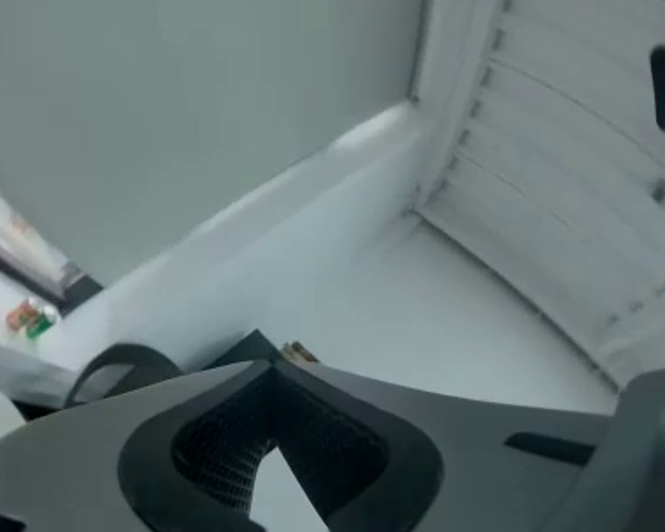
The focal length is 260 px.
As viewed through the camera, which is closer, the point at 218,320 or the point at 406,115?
the point at 218,320

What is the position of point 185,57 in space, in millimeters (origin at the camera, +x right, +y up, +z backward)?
(-390, 585, -522)

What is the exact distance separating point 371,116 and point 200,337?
1.550 meters

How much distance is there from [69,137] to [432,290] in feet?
7.613

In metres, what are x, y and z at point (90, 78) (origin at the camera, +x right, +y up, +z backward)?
(-0.578, 0.456, -0.374)

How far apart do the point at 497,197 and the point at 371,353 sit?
4.954 ft

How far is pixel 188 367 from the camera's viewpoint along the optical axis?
1.355 meters

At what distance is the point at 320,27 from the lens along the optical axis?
2.476ft

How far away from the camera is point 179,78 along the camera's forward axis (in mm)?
556

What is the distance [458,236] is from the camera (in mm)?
2232

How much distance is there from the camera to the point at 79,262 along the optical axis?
673mm

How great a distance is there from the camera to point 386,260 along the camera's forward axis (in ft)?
7.305

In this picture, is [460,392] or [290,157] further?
[460,392]

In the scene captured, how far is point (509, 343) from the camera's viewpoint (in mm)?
1950

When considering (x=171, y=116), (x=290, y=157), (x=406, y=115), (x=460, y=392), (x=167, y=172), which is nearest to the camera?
(x=171, y=116)

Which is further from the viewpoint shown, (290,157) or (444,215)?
(444,215)

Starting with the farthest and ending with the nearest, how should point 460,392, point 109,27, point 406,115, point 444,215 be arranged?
point 444,215
point 460,392
point 406,115
point 109,27

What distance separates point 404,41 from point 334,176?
893 mm

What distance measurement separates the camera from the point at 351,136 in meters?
1.361

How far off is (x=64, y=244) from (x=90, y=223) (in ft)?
0.391

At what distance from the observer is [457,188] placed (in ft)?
7.184

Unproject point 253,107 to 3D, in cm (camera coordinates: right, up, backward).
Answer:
(-27.0, 57.4, -82.3)

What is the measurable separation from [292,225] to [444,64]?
1314 millimetres
